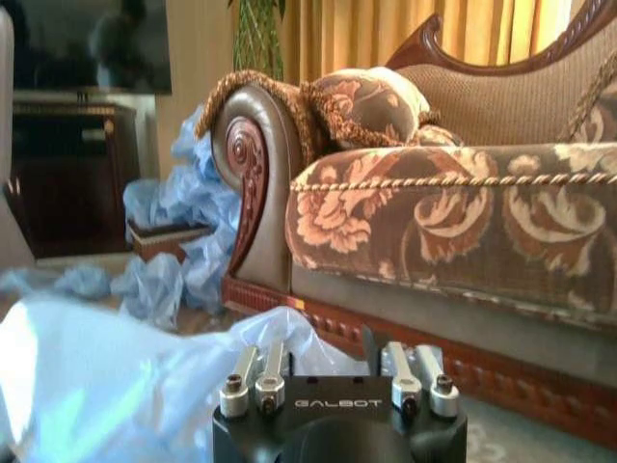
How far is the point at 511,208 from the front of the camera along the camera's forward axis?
0.532m

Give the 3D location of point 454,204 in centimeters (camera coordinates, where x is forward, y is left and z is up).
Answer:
(57.9, -26.5, 4.6)

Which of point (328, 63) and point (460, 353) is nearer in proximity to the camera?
point (460, 353)

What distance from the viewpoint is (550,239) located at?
0.502m

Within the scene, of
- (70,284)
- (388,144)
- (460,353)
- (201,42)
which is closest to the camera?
(460,353)

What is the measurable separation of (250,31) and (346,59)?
84.4 centimetres

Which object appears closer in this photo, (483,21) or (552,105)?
(552,105)

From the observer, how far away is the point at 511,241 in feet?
1.742

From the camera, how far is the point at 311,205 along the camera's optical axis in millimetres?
730

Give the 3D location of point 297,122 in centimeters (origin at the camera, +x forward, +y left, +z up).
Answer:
(83.8, 3.8, 22.9)

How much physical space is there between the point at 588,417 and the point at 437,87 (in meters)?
1.121

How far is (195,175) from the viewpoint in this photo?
136.9 cm

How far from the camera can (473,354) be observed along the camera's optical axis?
25.70 inches

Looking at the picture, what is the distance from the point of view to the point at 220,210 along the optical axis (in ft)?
4.378

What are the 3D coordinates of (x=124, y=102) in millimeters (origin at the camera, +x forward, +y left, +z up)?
(2002, 1201, 649)

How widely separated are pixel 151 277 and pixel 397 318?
847mm

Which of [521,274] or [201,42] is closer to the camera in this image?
[521,274]

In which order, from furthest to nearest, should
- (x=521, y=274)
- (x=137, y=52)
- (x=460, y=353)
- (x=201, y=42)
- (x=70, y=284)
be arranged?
(x=201, y=42)
(x=137, y=52)
(x=70, y=284)
(x=460, y=353)
(x=521, y=274)

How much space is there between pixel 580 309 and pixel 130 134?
2.251 m

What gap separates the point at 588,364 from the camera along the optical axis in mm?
558

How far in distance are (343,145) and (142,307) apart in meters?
0.790

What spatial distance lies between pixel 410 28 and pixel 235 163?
1.819m

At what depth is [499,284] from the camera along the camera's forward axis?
0.542m
